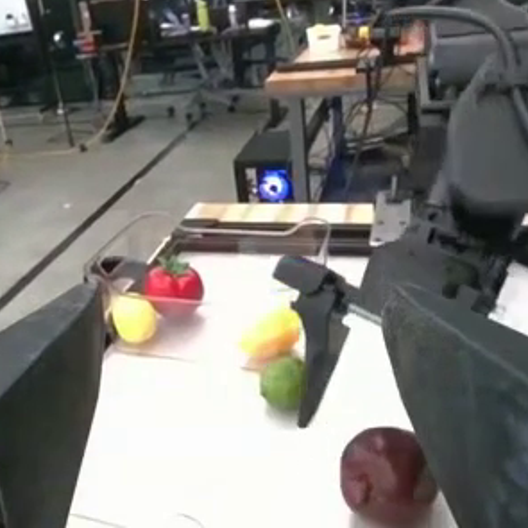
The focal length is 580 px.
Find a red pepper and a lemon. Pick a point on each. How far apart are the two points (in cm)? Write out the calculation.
Red pepper: at (174, 287), depth ≈ 69.0 cm
Lemon: at (135, 314), depth ≈ 65.5 cm
Difference in the image plane ≈ 5.1 cm
Depth difference = 69.0 − 65.5 = 3.5 cm
Total distance = √(difference in the image plane² + depth difference²) = √(5.1² + 3.5²) = 6.2 cm
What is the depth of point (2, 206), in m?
3.71
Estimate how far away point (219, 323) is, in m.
0.63
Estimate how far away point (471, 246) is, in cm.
33.1
